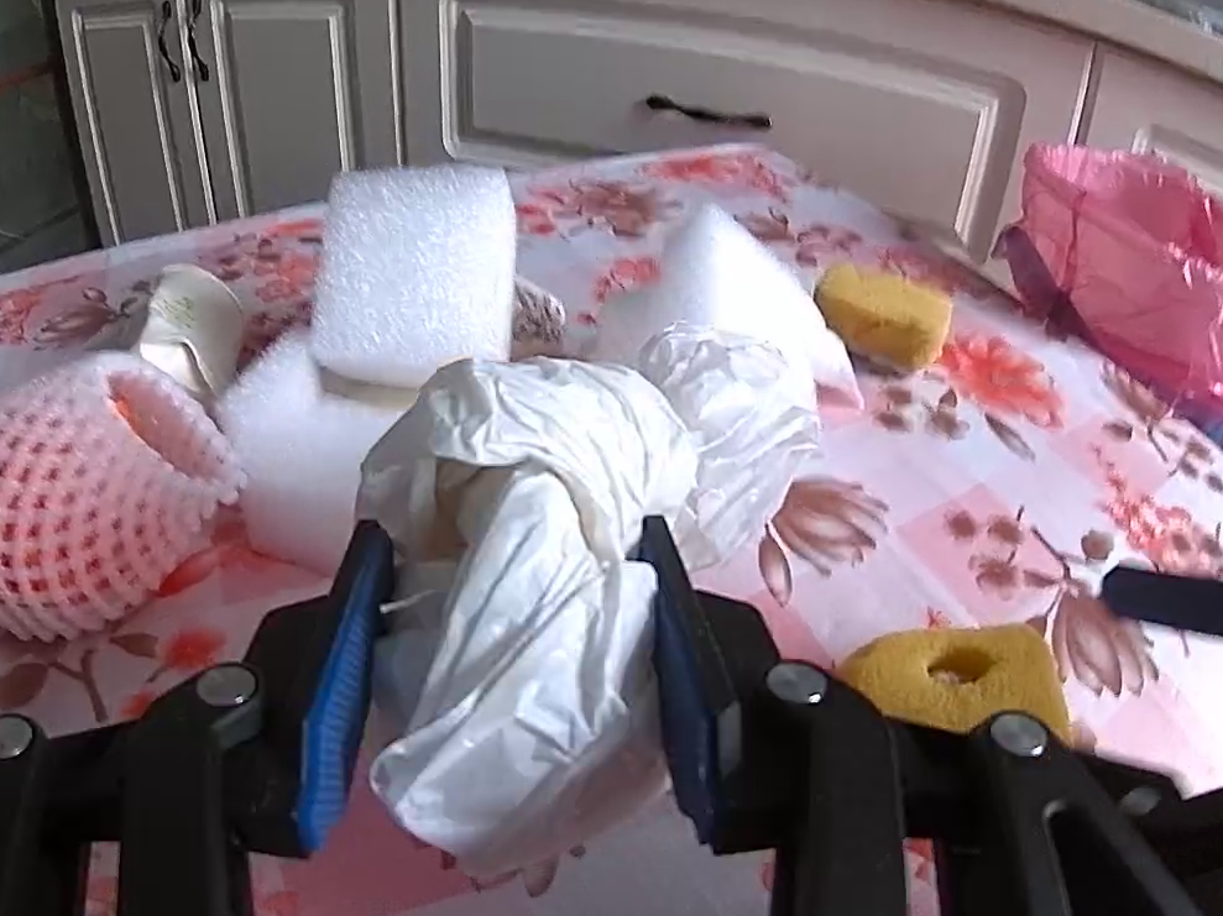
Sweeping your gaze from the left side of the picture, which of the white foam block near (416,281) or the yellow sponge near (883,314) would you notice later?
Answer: The yellow sponge
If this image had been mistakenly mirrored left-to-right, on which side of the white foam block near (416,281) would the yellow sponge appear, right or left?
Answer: Left
